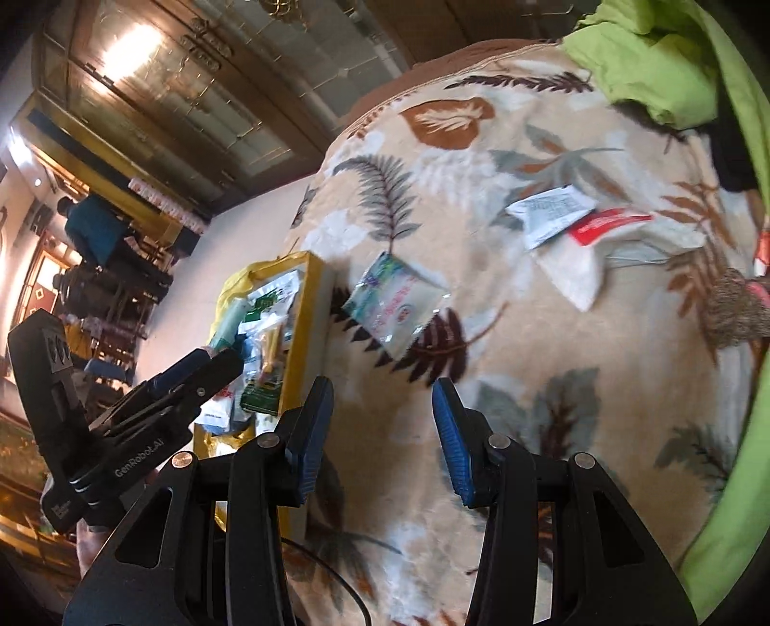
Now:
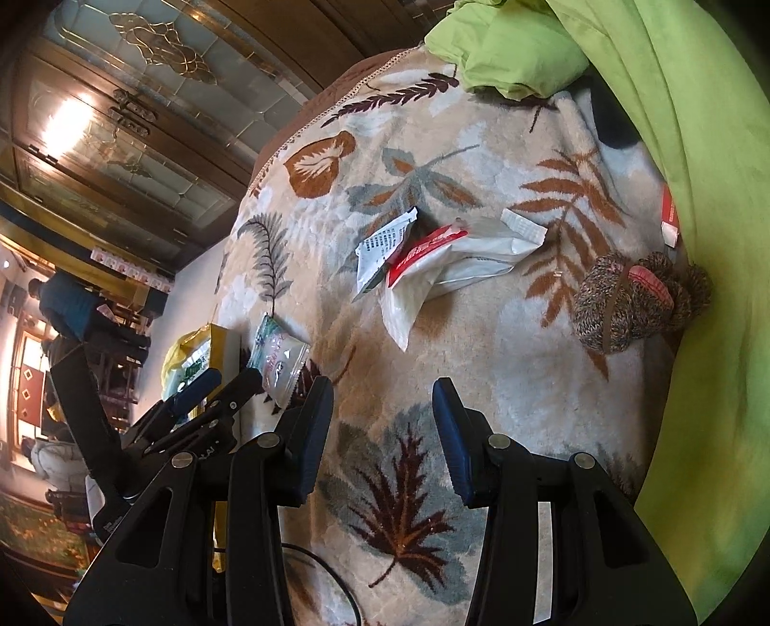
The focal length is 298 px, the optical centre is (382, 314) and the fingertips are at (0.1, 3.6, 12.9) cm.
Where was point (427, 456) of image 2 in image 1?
[577, 424]
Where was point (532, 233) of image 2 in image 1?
[692, 235]
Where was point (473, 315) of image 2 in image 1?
[628, 294]
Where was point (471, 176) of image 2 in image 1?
[620, 173]
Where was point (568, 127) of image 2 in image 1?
[699, 160]
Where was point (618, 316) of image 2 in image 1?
[743, 314]
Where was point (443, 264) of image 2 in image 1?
[621, 240]
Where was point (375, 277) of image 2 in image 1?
[552, 235]
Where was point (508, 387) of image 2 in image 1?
[652, 365]
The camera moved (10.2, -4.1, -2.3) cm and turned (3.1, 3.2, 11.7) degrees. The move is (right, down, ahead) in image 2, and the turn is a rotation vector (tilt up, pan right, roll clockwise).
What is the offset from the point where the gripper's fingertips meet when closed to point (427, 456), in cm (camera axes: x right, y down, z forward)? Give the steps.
Match in image 1: (577, 424)
Lens distortion: too large to triangulate
Estimated depth ≈ 18.2 cm
Right of the camera ≈ 3.1 cm
Down from the camera ≈ 9.5 cm
Offset = (right, down, depth) - fingertips = (3.1, 9.5, 18.2) - (0.1, 3.6, 12.9) = (3.0, 5.9, 5.3) cm
Between the fingers? no
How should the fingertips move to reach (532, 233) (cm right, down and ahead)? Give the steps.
Match in image 1: (692, 235)
Lens distortion: too large to triangulate
Estimated depth ≈ 14.5 cm
Right of the camera ≈ 8.3 cm
Down from the camera ≈ -4.5 cm
Offset = (right, down, depth) - fingertips = (8.3, -4.5, 14.5) - (0.1, 3.6, 12.9) = (8.2, -8.1, 1.6) cm
Between the fingers? no
